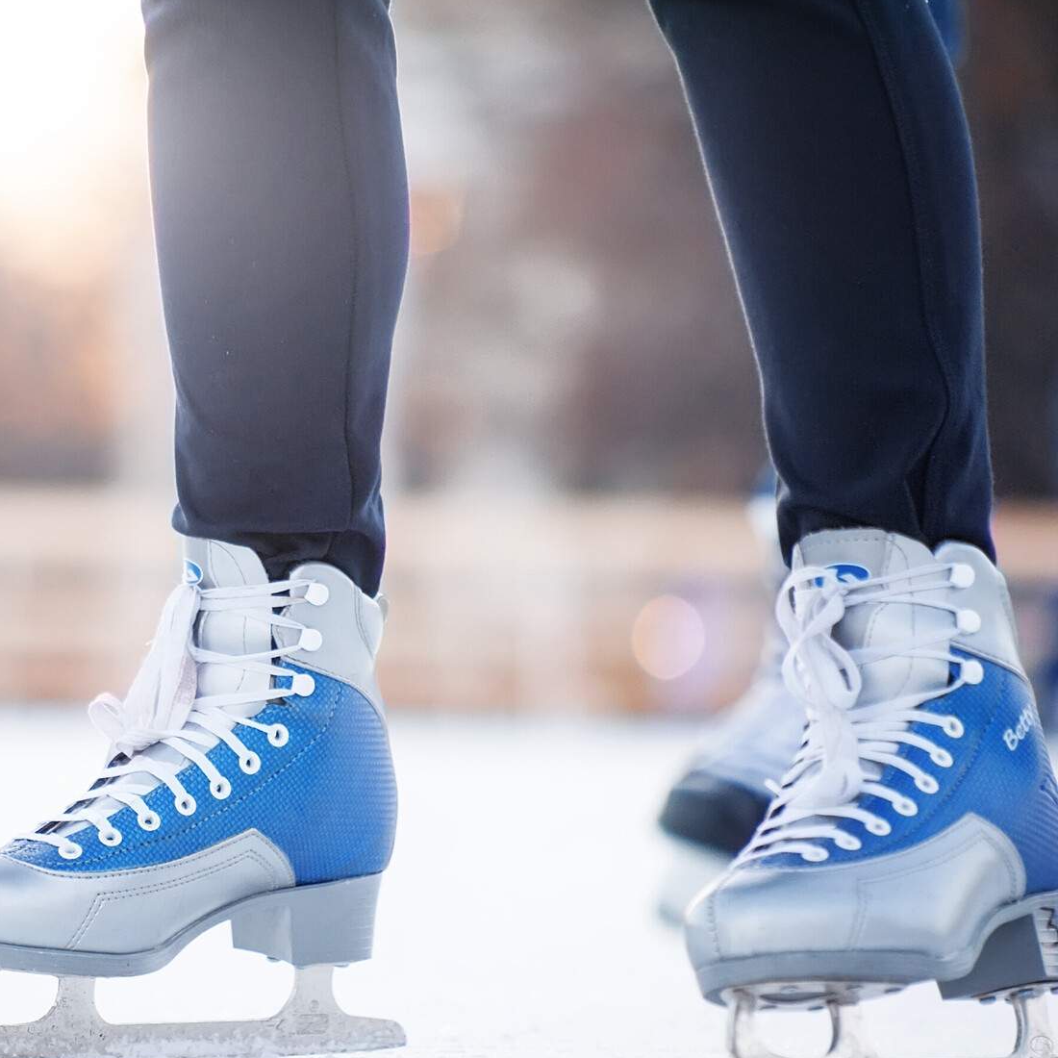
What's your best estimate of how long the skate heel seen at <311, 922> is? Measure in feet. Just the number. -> 0.3
